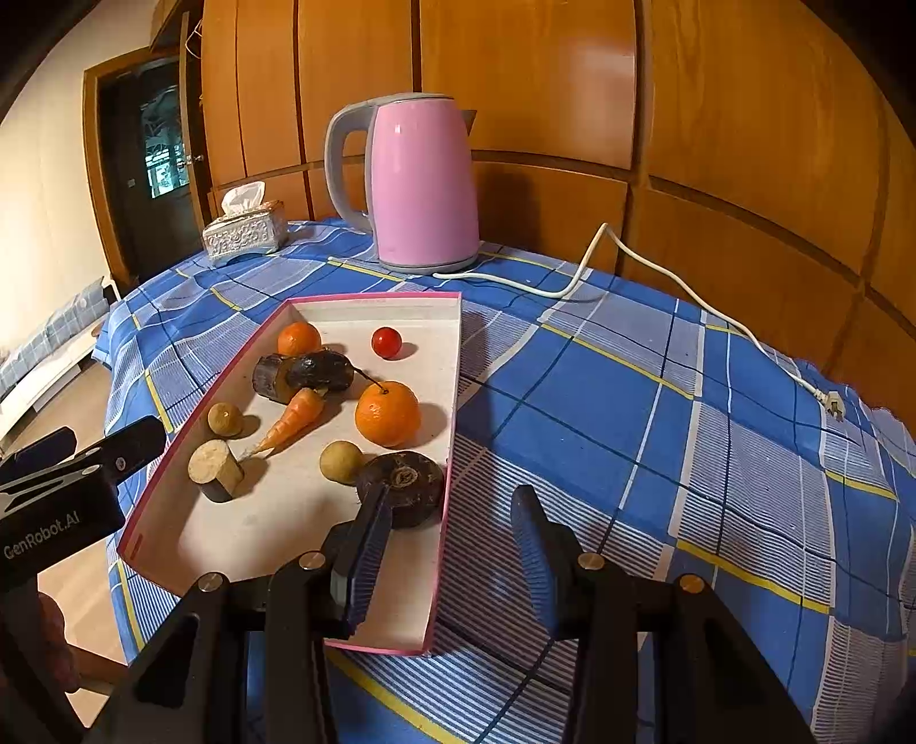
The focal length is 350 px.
- Would the pink kettle lead if the small yellow fruit seen at (342, 458) and the pink kettle got reeled in toward the camera together?
- No.
- For a loop over y counting down from height-1 in top-left-origin pixel coordinates, which is reached first, the small yellow fruit seen at (342, 458) or the pink kettle?
- The small yellow fruit.
- Suppose a laser rangefinder on the camera measures both. Which reflection returns sooner, the small yellow fruit seen at (342, 458) or the pink kettle?
- The small yellow fruit.
